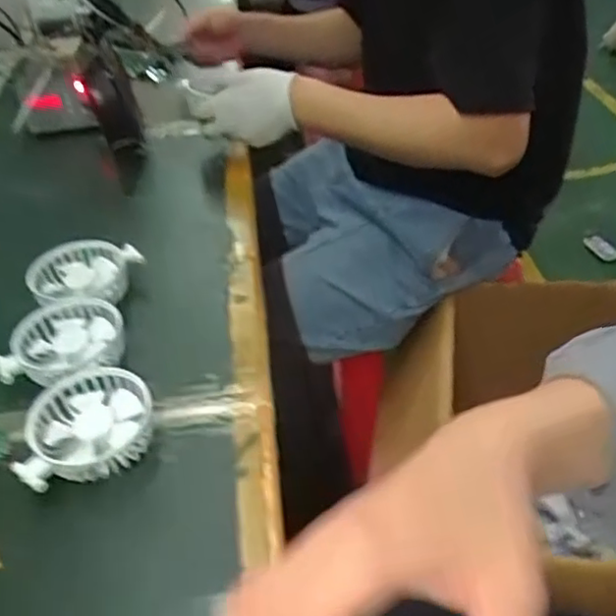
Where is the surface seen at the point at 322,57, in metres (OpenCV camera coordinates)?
(0.026, -0.448, 1.180)

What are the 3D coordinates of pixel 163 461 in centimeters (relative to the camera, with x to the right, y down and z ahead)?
(-10.6, 11.3, 48.1)

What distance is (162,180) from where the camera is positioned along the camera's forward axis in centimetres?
77.7

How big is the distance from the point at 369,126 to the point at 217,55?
0.37 m

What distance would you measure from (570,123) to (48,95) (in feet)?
2.32

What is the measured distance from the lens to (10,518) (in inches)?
17.66

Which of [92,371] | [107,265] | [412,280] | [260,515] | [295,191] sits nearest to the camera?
[260,515]

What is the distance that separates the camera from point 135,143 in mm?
845

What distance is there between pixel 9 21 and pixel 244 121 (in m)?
0.39

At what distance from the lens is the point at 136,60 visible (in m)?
1.02

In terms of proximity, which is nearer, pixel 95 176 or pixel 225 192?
pixel 225 192

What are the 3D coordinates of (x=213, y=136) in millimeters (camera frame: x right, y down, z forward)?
(-115, -210, 803)

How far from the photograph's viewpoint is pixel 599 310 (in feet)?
2.90

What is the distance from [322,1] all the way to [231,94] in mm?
1359

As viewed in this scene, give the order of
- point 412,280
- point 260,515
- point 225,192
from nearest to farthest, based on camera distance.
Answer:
1. point 260,515
2. point 225,192
3. point 412,280

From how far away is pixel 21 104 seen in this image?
2.885 feet

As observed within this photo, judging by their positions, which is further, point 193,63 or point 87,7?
point 193,63

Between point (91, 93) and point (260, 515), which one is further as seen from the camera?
point (91, 93)

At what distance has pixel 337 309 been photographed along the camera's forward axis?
2.870 ft

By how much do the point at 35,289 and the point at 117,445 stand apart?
7.99 inches

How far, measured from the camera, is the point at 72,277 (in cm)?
64.0

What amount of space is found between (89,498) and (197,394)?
114mm

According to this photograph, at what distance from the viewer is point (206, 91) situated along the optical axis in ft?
2.62
